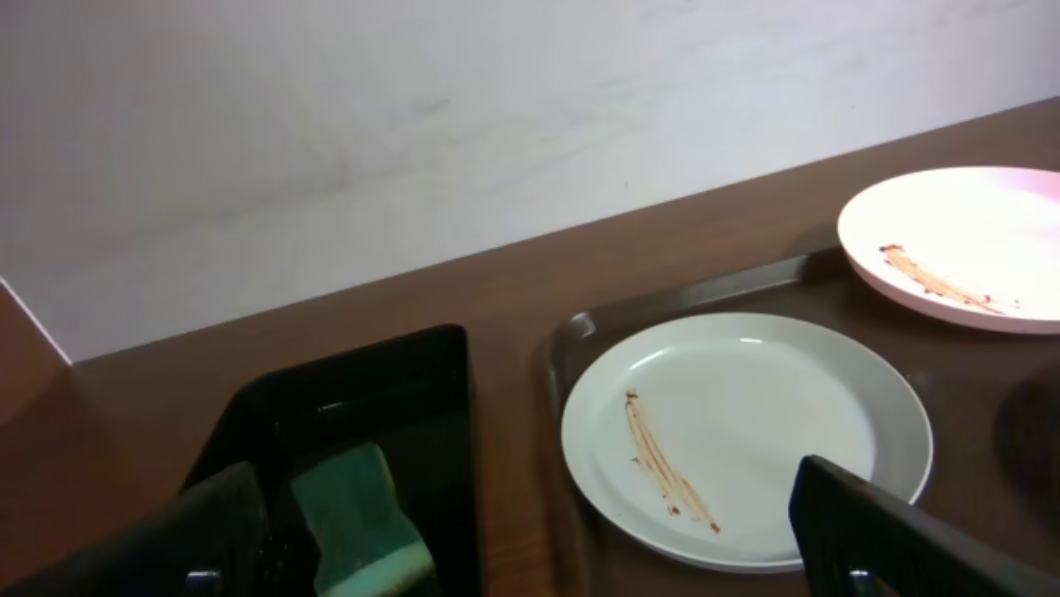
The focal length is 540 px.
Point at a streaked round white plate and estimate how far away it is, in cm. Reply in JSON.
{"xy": [764, 390], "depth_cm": 32.8}
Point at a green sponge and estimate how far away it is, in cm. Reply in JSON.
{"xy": [376, 561], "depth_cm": 26.1}
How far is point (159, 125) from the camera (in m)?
0.533
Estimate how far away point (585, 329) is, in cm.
43.2
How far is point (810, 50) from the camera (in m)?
0.565
